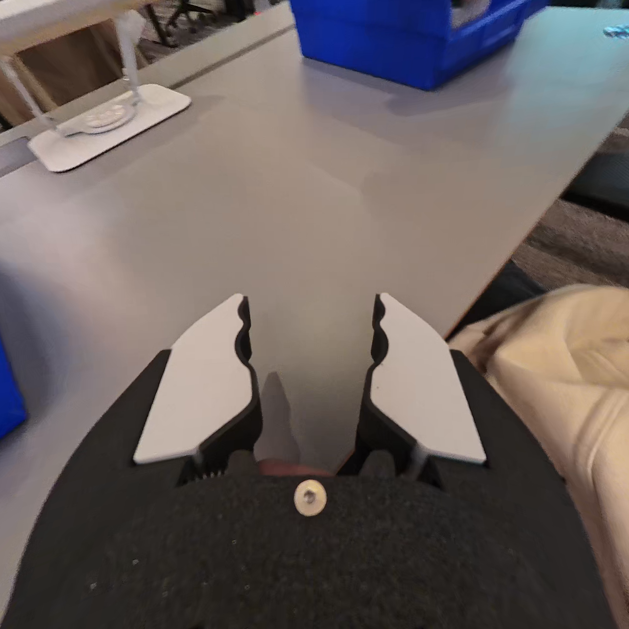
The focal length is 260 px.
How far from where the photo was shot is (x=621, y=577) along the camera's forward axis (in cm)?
11.9

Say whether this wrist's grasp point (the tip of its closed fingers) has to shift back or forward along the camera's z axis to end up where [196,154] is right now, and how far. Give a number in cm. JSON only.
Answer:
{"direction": "forward", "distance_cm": 18.7}

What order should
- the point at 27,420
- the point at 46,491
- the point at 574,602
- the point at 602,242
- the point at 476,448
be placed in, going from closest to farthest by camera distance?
the point at 574,602 < the point at 476,448 < the point at 46,491 < the point at 27,420 < the point at 602,242

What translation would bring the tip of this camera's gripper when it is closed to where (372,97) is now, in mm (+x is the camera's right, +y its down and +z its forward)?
(76, -272, 199)

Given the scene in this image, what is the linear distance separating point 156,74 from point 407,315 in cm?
69.4

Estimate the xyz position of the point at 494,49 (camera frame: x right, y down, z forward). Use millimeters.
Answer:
(242, -355, 354)

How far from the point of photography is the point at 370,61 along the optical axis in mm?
354

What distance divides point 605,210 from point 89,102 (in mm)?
779

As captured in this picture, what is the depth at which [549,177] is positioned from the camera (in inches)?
8.89

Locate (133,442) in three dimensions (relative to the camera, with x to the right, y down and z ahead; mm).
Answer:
(-43, 30, 62)

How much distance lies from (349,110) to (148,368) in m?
0.384

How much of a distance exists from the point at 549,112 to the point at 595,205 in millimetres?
106

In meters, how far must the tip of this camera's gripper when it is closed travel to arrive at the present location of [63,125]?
0.570

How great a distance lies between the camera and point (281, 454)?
147mm

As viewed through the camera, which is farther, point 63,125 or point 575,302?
point 63,125

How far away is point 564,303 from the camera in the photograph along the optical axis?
226mm

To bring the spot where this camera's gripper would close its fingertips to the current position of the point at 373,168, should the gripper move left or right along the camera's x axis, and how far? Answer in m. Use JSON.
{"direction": "right", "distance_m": 0.061}

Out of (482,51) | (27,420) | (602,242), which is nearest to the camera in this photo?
(27,420)

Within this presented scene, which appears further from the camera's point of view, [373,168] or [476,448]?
[373,168]

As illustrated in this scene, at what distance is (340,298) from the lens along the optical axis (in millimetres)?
194

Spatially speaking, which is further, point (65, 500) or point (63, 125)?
point (63, 125)

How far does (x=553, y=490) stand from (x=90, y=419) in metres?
0.231

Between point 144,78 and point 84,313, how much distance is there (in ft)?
1.792

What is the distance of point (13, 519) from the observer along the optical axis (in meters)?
0.149

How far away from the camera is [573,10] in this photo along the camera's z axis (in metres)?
0.389

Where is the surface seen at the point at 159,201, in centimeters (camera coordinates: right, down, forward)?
(-17.0, -12.3, 28.9)

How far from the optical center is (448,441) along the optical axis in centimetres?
6.2
